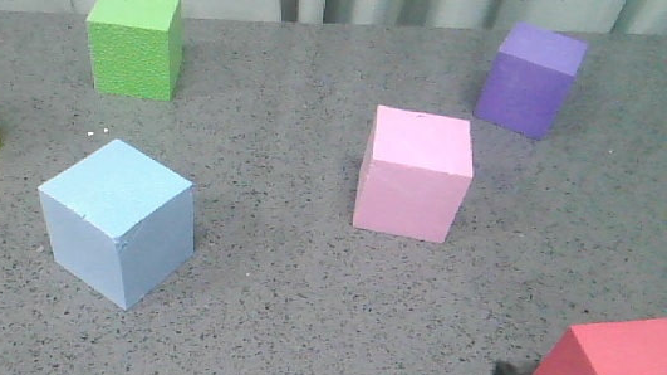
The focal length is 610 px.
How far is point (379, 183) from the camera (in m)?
0.389
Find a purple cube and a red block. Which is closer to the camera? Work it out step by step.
Purple cube: at (534, 69), depth ≈ 47.3 cm
Red block: at (604, 365), depth ≈ 28.9 cm
Depths: 28.9 < 47.3
Answer: red block
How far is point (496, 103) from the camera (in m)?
0.506
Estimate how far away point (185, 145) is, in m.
0.463
